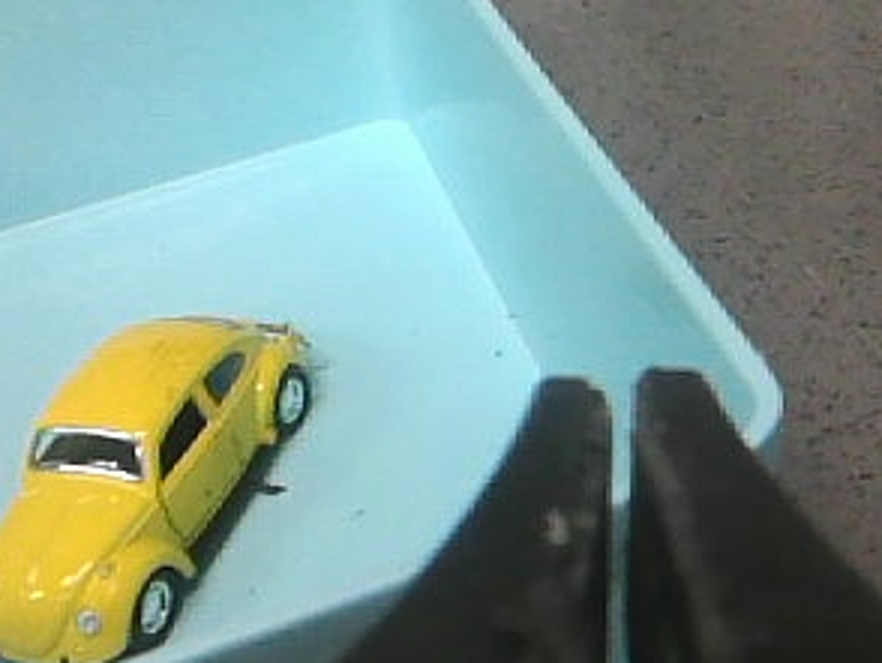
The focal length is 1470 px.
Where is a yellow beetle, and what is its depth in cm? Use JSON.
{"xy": [148, 433], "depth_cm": 33.7}
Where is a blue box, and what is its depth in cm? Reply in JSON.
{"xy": [235, 94], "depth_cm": 49.4}
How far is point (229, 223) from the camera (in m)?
0.475
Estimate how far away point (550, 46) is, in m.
0.563
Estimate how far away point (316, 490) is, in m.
0.367
